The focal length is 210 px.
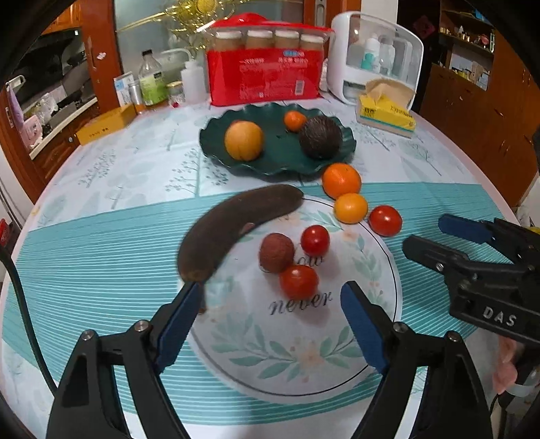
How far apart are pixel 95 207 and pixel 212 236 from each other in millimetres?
223

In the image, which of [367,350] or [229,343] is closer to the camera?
[367,350]

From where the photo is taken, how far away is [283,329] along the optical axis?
143 millimetres

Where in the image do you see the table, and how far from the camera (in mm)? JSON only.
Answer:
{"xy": [99, 175], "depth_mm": 283}

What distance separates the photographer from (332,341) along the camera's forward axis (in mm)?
135

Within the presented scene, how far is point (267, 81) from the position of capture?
417 millimetres

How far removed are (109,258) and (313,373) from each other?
228 millimetres

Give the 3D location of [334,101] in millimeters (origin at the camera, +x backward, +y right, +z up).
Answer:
(-492, 177, 326)

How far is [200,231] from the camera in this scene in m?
0.17

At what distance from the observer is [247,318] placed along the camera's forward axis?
0.15m

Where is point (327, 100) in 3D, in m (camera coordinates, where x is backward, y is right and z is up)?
(-0.497, 0.158, 0.331)

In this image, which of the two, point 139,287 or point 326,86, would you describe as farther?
point 326,86

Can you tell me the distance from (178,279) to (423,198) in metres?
0.33

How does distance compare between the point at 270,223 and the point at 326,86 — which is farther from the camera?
the point at 326,86

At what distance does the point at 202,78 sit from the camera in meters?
0.45

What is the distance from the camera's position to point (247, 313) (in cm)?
15.1

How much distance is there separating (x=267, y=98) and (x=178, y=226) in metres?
0.41

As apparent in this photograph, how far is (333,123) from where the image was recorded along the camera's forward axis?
0.821ft
